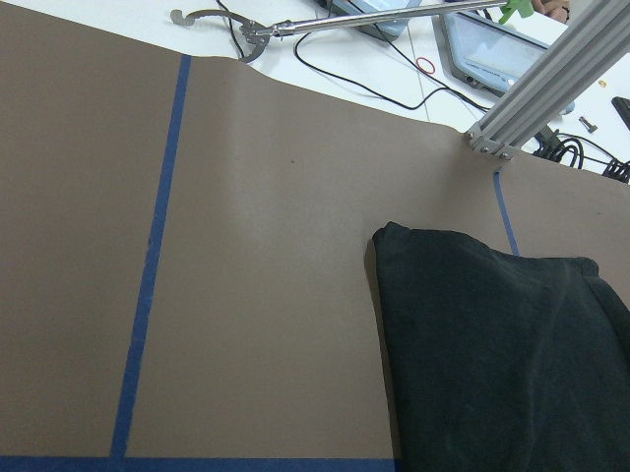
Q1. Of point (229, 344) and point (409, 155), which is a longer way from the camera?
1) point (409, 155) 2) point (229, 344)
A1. 1) point (409, 155)

